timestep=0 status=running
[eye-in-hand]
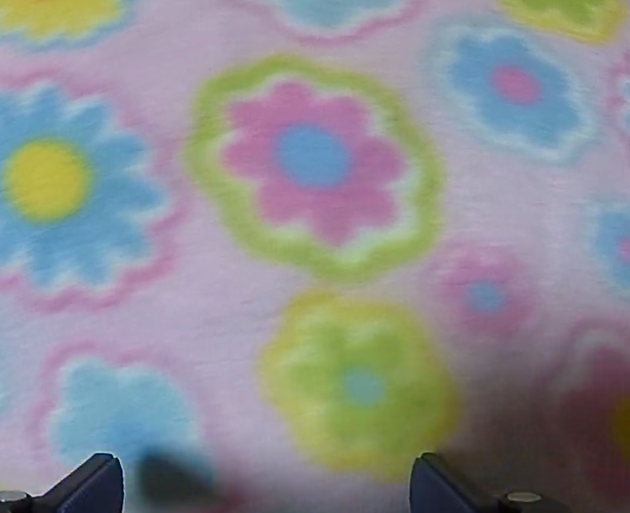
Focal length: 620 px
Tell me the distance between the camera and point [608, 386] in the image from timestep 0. 17.3 cm
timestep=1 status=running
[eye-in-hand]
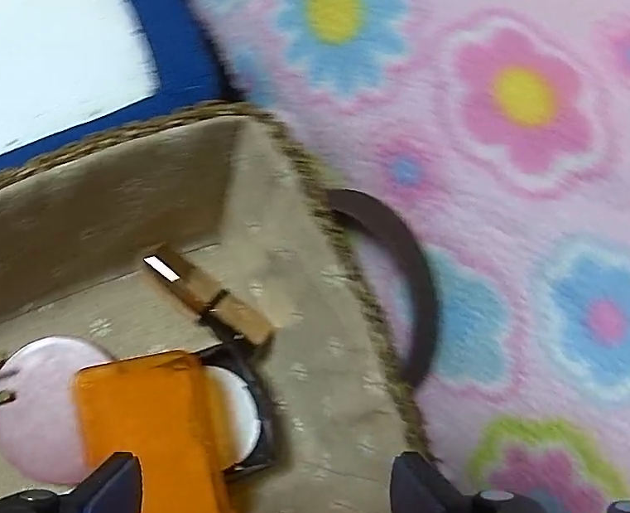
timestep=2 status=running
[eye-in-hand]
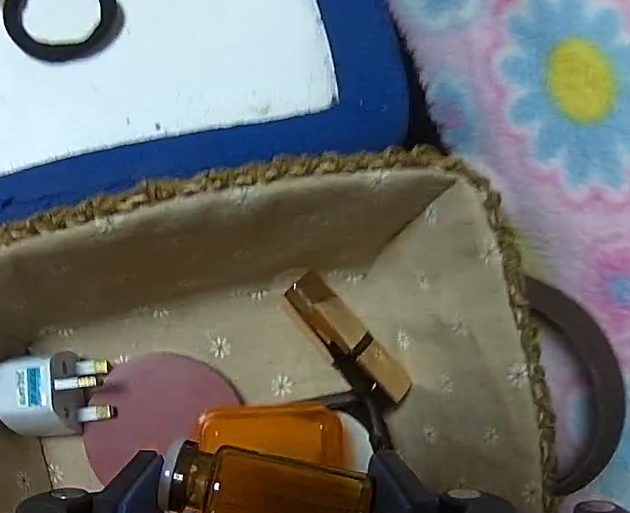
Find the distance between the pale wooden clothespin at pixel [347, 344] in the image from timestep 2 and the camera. 27.6 cm
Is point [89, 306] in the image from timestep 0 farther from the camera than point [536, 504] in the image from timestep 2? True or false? false
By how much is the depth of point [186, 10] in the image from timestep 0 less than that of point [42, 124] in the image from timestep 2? 4.2 cm
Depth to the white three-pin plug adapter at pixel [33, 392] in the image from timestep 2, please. 23.1 cm
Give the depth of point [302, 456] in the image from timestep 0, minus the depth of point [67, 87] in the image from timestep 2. -7.6 cm
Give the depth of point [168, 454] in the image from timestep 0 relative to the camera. 16.7 cm
